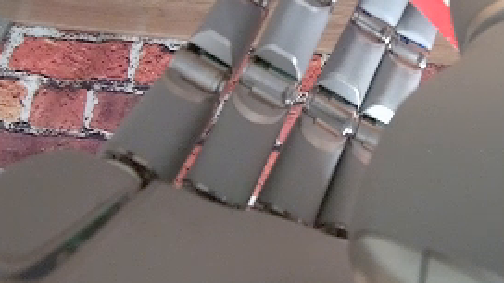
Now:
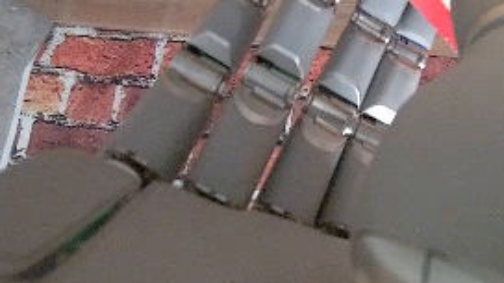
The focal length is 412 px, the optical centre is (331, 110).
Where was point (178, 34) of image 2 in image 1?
[154, 37]
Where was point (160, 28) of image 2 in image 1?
[134, 30]
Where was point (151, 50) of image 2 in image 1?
[124, 53]
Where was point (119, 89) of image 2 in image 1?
[91, 94]
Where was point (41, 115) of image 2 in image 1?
[1, 123]
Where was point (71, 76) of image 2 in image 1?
[33, 80]
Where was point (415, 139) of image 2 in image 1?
on the gripper
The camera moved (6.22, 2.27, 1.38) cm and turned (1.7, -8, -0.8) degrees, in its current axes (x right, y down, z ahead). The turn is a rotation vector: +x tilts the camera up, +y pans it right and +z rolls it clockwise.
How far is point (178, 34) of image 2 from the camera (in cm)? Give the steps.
Match in image 1: (154, 37)
Lens distortion: small, but non-square pixels can throw off triangulation
Depth by eye: about 62.1 cm
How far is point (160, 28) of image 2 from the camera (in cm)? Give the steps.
Match in image 1: (134, 30)
Lens distortion: small, but non-square pixels can throw off triangulation
Depth by eye: about 61.3 cm
